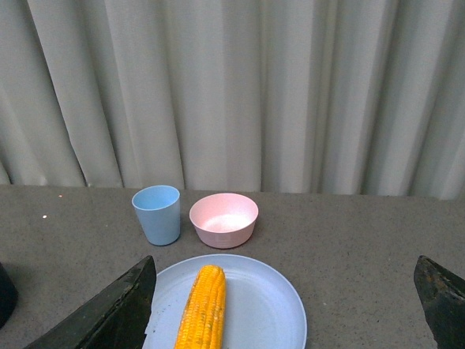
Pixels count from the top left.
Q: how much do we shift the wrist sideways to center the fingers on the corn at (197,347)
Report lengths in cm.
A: Just about 6.5 centimeters left.
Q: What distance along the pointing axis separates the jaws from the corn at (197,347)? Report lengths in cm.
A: That'd be 12.2 centimeters.
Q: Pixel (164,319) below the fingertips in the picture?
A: Yes.
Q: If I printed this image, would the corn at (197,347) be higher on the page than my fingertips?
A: No.
